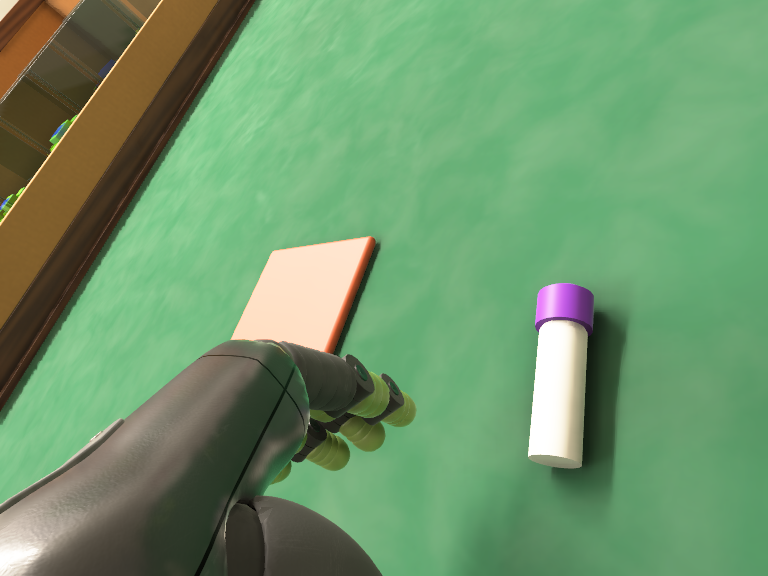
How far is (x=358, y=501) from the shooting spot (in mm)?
273

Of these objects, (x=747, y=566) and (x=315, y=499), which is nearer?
(x=747, y=566)

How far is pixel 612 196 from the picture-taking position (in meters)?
0.272

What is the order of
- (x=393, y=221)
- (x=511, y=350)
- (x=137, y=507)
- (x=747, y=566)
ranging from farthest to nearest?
1. (x=393, y=221)
2. (x=511, y=350)
3. (x=747, y=566)
4. (x=137, y=507)

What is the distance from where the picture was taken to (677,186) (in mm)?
251

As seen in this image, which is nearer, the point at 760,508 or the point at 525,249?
the point at 760,508

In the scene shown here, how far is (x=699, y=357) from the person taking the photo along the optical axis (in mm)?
207

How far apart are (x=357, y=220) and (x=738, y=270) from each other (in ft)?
0.835

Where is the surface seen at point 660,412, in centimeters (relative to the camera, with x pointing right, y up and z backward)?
(10.5, -4.7, -20.6)

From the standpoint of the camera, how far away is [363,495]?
10.73 inches

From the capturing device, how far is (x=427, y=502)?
0.813 ft

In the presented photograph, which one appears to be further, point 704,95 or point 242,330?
point 242,330

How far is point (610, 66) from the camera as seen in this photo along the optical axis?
0.321 m

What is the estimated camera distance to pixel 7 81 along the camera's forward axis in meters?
1.220

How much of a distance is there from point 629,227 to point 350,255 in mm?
183

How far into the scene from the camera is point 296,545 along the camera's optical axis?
9.1 cm

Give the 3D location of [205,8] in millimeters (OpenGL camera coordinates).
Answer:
(-317, 496, -961)

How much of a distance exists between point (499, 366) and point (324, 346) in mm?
123

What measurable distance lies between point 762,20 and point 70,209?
0.828m

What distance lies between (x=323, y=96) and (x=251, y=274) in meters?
0.224

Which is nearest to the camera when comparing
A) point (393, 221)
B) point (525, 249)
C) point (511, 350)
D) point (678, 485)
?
point (678, 485)

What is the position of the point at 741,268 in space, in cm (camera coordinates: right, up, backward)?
(14.1, 0.8, -21.4)

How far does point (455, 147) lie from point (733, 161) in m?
0.178
